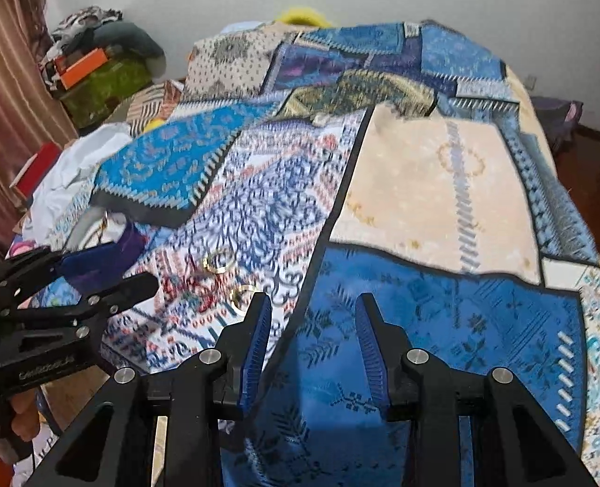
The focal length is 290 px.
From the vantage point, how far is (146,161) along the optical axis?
1.150 feet

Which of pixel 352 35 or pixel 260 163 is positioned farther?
pixel 352 35

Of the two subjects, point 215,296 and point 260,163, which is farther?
point 260,163

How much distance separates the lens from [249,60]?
1.761 ft

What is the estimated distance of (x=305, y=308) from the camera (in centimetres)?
16.3

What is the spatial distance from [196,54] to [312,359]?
2.373ft

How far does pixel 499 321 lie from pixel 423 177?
14.8cm

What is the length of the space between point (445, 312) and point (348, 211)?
10.2cm

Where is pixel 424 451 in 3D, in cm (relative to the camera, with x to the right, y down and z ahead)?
(2.6, 4.4, 4.5)

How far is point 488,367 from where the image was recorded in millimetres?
123

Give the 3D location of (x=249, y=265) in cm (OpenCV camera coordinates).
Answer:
(-3.4, 1.4, 18.9)

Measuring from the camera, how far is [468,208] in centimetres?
21.0

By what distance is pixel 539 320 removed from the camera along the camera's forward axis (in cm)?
13.5

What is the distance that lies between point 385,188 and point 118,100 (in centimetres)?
135.7

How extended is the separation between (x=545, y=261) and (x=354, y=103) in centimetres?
33.8

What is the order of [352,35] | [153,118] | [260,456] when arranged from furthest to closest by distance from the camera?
[153,118]
[352,35]
[260,456]

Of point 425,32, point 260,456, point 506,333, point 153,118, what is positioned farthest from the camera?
point 153,118

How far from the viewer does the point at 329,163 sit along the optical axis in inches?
9.30

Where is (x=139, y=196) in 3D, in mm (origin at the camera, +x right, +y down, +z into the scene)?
(-202, -56, 319)

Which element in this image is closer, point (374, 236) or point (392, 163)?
point (374, 236)

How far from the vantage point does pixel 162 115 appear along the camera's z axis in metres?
0.883

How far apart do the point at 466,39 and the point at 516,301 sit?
0.691 meters

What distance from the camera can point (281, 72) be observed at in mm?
553
